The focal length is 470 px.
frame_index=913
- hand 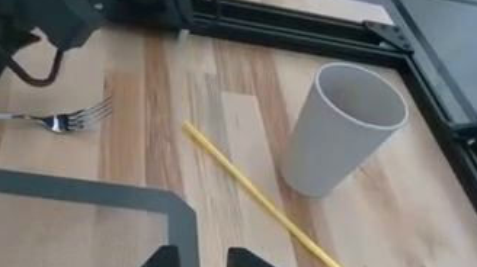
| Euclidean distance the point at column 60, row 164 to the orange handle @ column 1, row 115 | 8.1 cm |
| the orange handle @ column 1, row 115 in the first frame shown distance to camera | 41.8 cm |
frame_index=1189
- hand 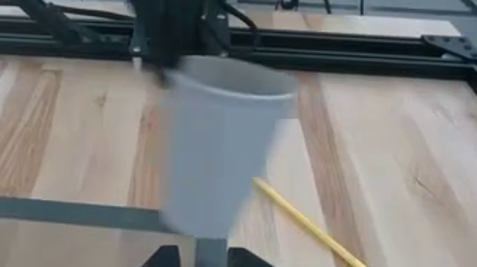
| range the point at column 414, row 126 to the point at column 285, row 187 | 19.5 cm |
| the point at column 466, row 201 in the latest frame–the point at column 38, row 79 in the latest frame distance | 48.4 cm |
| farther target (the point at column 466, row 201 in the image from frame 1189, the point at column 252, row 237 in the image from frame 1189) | the point at column 466, row 201 in the image from frame 1189 |
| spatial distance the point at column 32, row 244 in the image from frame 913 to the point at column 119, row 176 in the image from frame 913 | 10.5 cm |
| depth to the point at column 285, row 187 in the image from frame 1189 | 45.7 cm |
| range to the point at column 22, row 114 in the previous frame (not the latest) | 43.0 cm |
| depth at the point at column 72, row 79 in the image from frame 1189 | 56.7 cm |
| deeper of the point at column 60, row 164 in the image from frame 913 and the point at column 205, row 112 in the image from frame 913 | the point at column 205, row 112 in the image from frame 913 |
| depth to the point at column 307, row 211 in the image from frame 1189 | 43.6 cm |
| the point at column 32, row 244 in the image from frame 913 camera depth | 33.7 cm |
